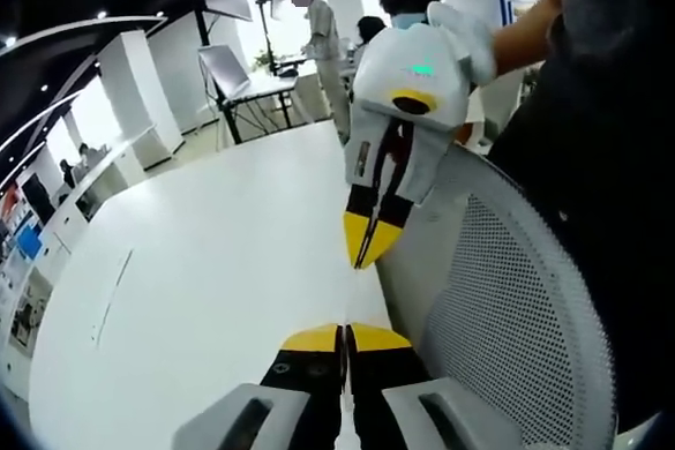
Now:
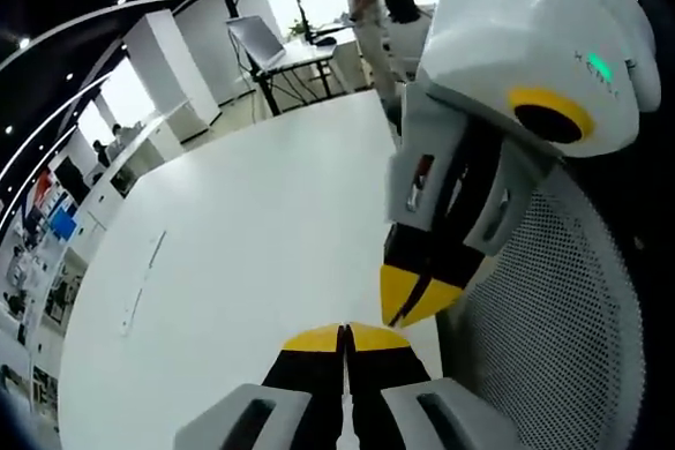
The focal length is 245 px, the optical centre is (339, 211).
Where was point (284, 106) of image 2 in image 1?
[246, 136]
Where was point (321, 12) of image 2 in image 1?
[286, 43]
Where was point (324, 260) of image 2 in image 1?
[286, 272]
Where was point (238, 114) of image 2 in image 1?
[201, 144]
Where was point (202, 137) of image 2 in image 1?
[166, 165]
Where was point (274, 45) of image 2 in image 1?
[240, 75]
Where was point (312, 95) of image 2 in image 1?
[273, 125]
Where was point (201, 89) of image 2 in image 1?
[166, 116]
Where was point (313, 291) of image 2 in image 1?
[276, 300]
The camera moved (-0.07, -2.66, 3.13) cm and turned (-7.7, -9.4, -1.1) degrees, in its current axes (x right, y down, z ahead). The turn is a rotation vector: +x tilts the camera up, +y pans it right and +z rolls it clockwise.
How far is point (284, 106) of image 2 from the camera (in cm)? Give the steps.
In image 1: (246, 136)
Lens distortion: too large to triangulate
Depth ≈ 271.7 cm
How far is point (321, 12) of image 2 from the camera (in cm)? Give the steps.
In image 1: (286, 43)
Lens distortion: too large to triangulate
Depth ≈ 288.7 cm
